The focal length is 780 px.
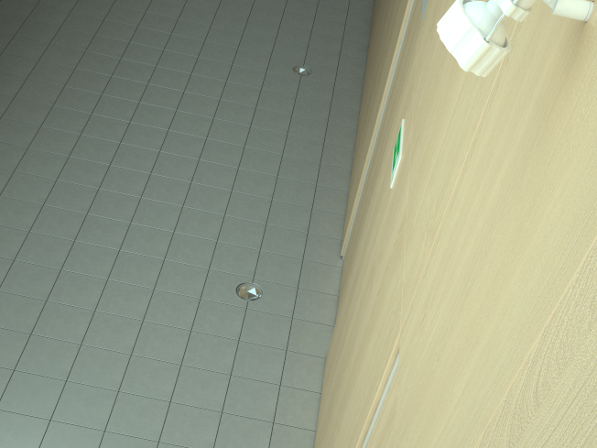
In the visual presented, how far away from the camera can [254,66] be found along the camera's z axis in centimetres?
815

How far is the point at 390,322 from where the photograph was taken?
2682 mm

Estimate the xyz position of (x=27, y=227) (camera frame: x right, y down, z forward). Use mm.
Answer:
(-1922, 20, 5746)

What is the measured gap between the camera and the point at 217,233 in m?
6.06

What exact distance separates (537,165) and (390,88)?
3933 millimetres

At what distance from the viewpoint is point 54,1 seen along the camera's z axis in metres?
8.47

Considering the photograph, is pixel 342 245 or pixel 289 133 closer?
pixel 342 245

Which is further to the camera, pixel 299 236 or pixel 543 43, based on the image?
pixel 299 236

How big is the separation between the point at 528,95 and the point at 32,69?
6492 mm

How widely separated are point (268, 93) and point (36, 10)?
2378 millimetres

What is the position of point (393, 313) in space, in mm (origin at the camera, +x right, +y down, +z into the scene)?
(318, 289, 2665)

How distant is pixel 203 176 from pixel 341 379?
3135 millimetres

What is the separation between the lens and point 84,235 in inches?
228

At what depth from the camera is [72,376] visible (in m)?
4.70

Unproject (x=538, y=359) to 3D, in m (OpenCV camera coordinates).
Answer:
(0.35, 0.19, 1.14)

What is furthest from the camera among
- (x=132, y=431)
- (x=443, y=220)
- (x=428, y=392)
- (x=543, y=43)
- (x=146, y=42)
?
(x=146, y=42)

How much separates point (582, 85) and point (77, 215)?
5.06m

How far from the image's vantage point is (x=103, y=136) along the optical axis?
6.80 metres

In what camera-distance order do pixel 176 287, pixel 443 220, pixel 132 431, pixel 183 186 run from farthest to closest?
pixel 183 186, pixel 176 287, pixel 132 431, pixel 443 220

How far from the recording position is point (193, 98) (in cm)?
751

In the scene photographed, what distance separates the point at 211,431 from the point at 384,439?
2332 millimetres

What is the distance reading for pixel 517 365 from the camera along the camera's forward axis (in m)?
1.22
